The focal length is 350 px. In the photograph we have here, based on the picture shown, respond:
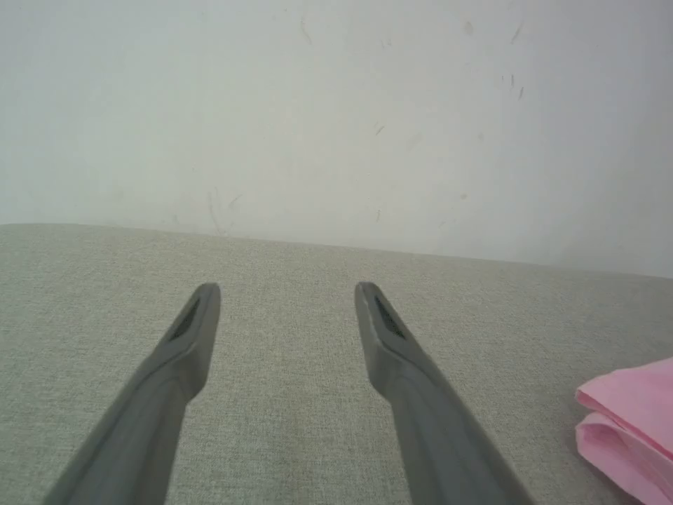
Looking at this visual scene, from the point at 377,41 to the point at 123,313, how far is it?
1.385 ft

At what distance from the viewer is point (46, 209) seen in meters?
0.504

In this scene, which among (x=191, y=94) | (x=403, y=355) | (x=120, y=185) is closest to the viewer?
(x=403, y=355)

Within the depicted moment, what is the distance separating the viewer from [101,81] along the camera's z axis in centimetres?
42.0

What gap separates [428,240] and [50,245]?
0.527 metres

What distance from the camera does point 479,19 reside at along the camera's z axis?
0.432 metres

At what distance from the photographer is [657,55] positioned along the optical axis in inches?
18.67

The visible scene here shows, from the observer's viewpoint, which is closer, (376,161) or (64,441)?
(64,441)

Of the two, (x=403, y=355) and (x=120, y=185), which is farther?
(x=120, y=185)

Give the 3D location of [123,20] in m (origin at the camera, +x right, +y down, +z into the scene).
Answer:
(-0.262, -0.287, 0.388)

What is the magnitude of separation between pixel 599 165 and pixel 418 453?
64.4cm

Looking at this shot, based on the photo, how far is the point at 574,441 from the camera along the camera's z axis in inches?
8.87

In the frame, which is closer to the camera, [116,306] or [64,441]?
[64,441]

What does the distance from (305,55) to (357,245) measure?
297mm

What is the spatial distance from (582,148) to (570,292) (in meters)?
0.259

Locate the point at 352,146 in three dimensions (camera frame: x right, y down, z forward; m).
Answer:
(0.022, -0.153, 0.504)

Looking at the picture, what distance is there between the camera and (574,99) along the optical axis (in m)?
0.496

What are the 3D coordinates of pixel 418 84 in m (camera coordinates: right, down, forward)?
(0.109, -0.224, 0.467)

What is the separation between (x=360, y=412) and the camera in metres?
0.215

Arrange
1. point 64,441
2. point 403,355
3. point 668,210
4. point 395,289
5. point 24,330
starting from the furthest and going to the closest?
point 668,210, point 395,289, point 24,330, point 64,441, point 403,355

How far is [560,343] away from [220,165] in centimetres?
45.7

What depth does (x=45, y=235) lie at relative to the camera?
35.2 centimetres

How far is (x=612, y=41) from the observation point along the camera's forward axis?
461mm
